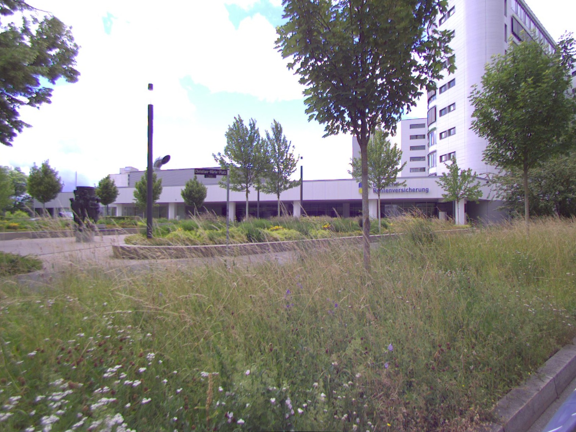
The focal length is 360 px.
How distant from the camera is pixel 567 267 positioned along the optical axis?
6065 mm

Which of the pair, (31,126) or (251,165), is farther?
(251,165)

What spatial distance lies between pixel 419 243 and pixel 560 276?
2.90 meters

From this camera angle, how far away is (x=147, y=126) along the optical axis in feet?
45.0

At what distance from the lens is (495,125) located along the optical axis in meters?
11.9

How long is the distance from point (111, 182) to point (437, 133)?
43669 mm

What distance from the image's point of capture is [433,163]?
53923 mm

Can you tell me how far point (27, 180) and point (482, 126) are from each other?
113 ft

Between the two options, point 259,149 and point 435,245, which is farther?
point 259,149

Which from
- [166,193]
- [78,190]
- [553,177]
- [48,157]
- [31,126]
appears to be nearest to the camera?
[31,126]

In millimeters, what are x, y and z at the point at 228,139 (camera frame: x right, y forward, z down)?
(-3516, 21306, -4372)

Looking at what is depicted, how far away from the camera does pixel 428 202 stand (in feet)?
154

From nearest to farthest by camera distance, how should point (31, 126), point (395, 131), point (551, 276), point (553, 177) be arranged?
1. point (395, 131)
2. point (551, 276)
3. point (31, 126)
4. point (553, 177)

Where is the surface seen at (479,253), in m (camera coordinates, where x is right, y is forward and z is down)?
(3.90, 7.15, 0.73)

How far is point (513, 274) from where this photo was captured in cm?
635

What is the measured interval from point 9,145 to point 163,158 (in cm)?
5841

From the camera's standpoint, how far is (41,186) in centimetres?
3090

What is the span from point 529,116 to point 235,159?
1495 centimetres

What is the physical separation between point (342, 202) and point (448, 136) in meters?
17.4

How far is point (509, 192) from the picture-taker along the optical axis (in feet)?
60.9

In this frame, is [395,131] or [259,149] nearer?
[395,131]

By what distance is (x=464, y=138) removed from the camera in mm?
46350

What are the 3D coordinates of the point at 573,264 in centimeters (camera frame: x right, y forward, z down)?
(566, 690, 92)
